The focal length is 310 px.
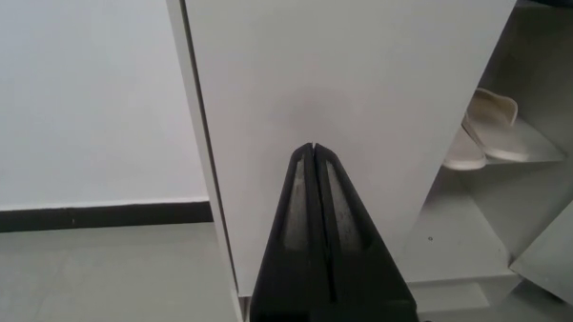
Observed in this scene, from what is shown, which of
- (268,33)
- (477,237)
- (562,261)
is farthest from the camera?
(477,237)

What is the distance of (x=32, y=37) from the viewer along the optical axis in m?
0.440

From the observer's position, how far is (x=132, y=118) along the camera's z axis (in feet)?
1.748

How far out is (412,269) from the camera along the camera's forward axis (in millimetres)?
506

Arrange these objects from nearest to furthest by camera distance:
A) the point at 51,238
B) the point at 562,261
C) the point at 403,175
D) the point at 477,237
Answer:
1. the point at 403,175
2. the point at 562,261
3. the point at 477,237
4. the point at 51,238

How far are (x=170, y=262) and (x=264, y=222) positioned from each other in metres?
0.397

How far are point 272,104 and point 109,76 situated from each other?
36.6 cm

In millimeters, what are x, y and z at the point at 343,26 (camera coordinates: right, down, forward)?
(38, -89, 209)

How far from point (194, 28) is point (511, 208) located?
55.7cm

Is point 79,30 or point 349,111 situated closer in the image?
point 349,111

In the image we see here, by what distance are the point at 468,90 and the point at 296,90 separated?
0.143 m

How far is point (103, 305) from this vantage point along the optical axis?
0.577 m

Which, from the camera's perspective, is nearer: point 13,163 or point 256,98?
point 256,98

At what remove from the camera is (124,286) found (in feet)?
1.973

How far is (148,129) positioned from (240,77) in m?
0.385

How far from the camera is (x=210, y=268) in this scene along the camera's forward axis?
24.85 inches

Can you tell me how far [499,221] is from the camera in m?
0.541

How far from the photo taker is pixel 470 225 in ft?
1.858

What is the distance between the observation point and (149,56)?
0.469 metres

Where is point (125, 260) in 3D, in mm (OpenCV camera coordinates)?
(-331, 204, 638)

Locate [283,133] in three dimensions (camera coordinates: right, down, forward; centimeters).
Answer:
(-0.3, -2.3, 26.2)

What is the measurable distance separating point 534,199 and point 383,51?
41.0cm

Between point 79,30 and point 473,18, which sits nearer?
point 473,18
